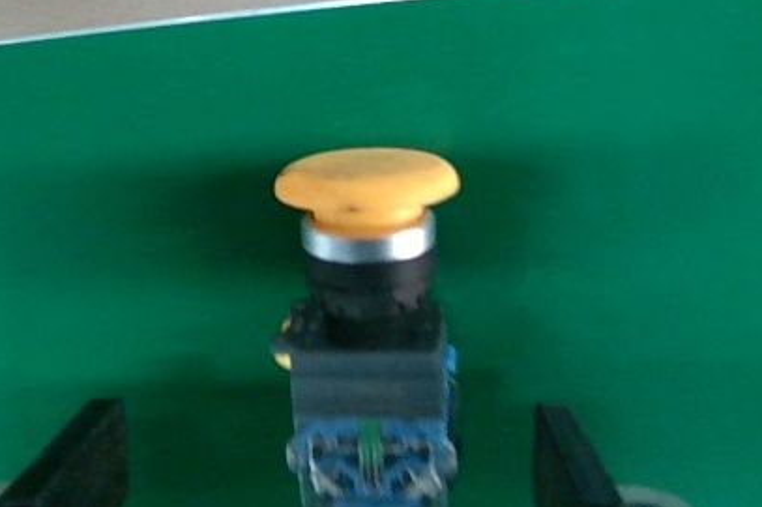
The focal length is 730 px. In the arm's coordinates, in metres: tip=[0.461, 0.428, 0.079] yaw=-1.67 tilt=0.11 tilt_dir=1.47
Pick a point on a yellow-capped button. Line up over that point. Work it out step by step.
Yellow-capped button: at (366, 191)
Where the gripper would land: (337, 425)
Offset right in the picture ≈ 0.009 m
Offset up in the picture ≈ 0.055 m
Picture right, in the arm's axes = (cos(yaw), sin(yaw)) = (cos(-1.67), sin(-1.67)) = (-0.099, -0.995)
Picture up, in the arm's axes = (-sin(yaw), cos(yaw)) = (0.995, -0.099)
Move = offset right * picture right + offset up * picture up = 0.009 * (-0.099, -0.995) + 0.055 * (0.995, -0.099) = (0.054, -0.014) m
New position = tip + move = (0.461, 0.428) + (0.054, -0.014) = (0.515, 0.414) m
Distance to move = sqrt(0.054^2 + (-0.014)^2) = 0.056 m
Lined up already (within 0.02 m)? 0.056 >= 0.02, so no
